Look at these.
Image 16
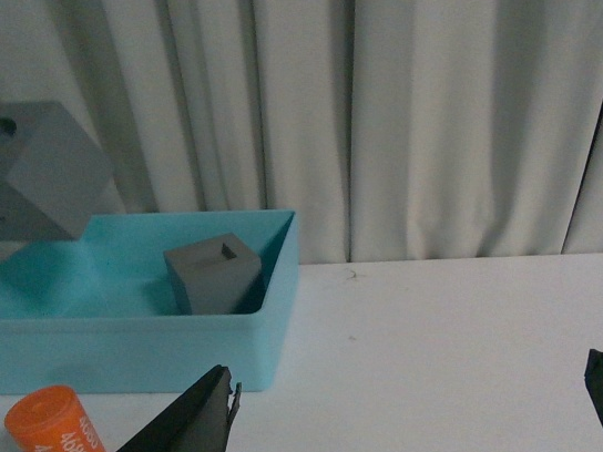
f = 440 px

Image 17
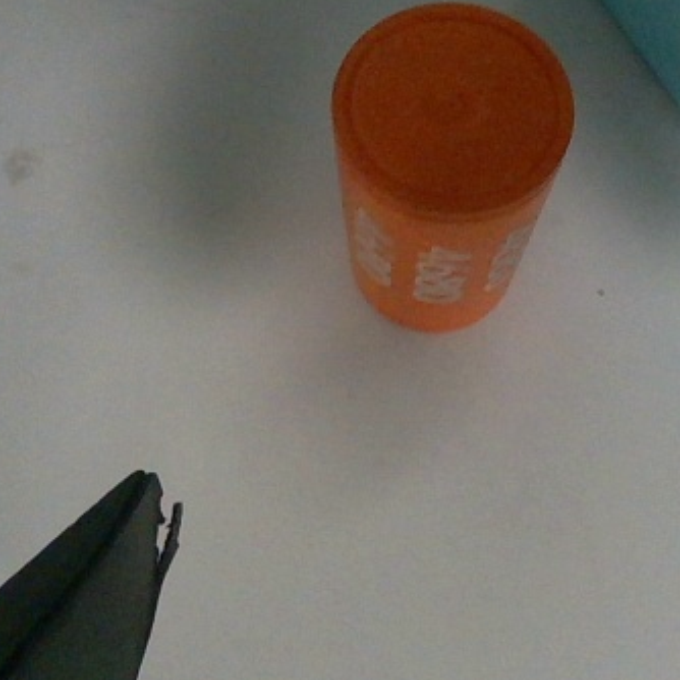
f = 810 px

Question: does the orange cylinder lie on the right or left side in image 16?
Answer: left

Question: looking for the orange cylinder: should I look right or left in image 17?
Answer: right

